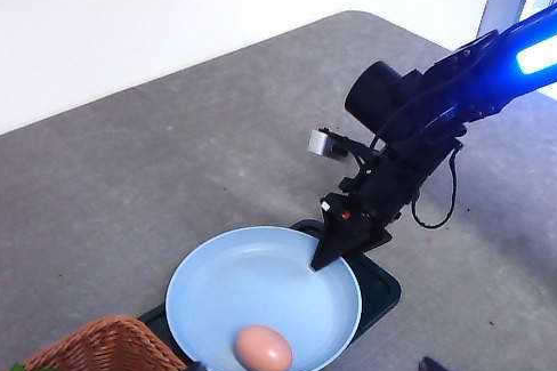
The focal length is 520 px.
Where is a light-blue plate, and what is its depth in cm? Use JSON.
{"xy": [250, 284], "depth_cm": 58.9}
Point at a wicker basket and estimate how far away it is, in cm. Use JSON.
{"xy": [90, 364], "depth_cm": 46.6}
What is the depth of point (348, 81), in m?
0.944
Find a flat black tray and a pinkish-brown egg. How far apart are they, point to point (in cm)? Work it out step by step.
Flat black tray: at (380, 289), depth ≈ 60.3 cm
Pinkish-brown egg: at (263, 349), depth ≈ 49.3 cm
Gap across the image ≈ 13.4 cm
Depth gap = 60.3 - 49.3 = 11.0 cm
Straight-line distance = √(gap across the image² + depth gap²) = √(13.4² + 11.0²) = 17.3 cm
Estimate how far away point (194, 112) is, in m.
0.829
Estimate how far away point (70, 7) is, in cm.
72.1
